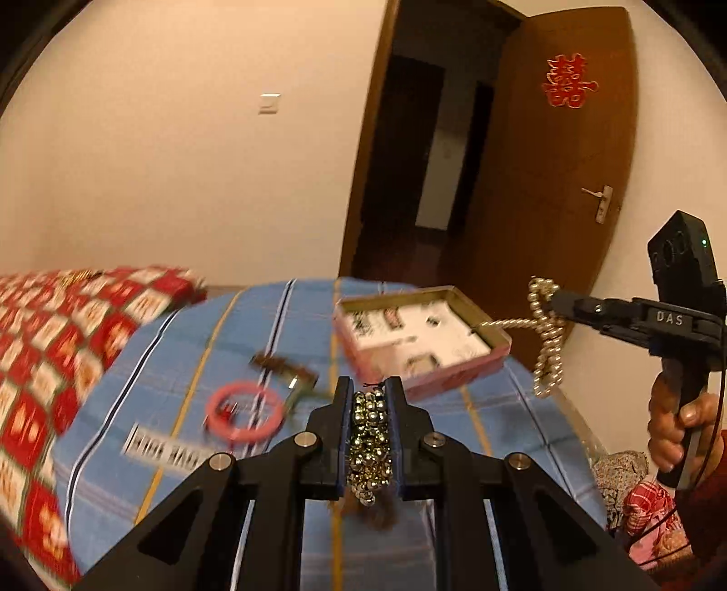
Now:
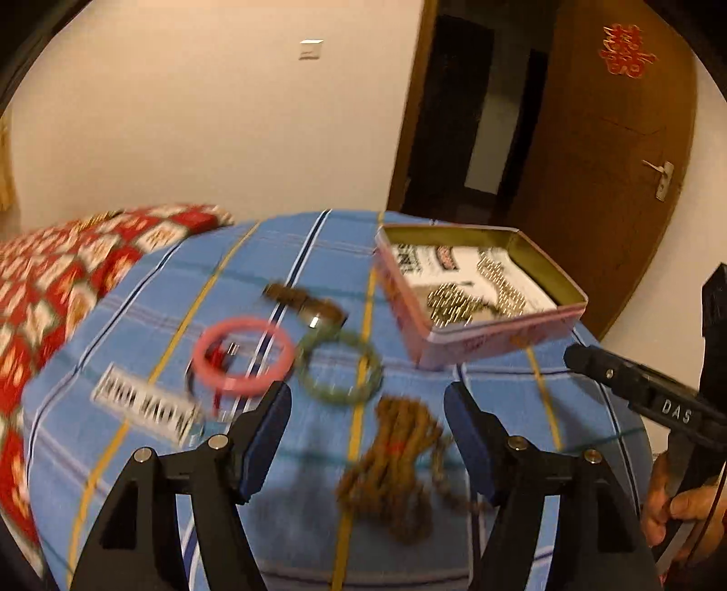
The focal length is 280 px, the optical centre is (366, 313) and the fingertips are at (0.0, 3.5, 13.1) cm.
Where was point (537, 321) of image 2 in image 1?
[469, 366]
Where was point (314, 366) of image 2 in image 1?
[298, 416]
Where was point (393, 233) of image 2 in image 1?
[347, 305]
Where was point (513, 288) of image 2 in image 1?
[450, 338]
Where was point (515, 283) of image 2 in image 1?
[452, 332]
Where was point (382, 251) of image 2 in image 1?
[339, 321]
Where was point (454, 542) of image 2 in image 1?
[413, 527]
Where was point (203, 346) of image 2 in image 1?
[213, 405]
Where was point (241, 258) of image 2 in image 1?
[227, 331]
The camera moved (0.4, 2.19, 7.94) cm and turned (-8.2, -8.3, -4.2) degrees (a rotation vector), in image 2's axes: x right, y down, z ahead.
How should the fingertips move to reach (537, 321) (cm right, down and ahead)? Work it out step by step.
In image 1: (469, 366)
Lens distortion: too large to triangulate
Estimated depth ≈ 21.1 cm
Right of the camera ≈ 14.9 cm
Down from the camera ≈ 0.7 cm
From the fingertips = (right, down, depth) - fingertips = (14.9, 0.7, 21.1) - (0.0, 3.5, 13.1) = (14.9, -2.8, 8.0) cm
If I closed now, would that point be between the fingertips? no
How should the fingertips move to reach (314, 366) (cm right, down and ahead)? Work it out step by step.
In image 1: (298, 416)
Lens distortion: too large to triangulate
Estimated depth ≈ 20.4 cm
Right of the camera = (x - centre x) × depth / focal length = (314 - 366) × 20.4 / 280 = -3.8 cm
Down from the camera = (y - centre y) × depth / focal length = (366 - 313) × 20.4 / 280 = 3.9 cm
From the fingertips = (right, down, depth) - fingertips = (-3.8, 3.9, 20.4) - (0.0, 3.5, 13.1) = (-3.8, 0.4, 7.3) cm
If I closed now, would that point be between the fingertips? no
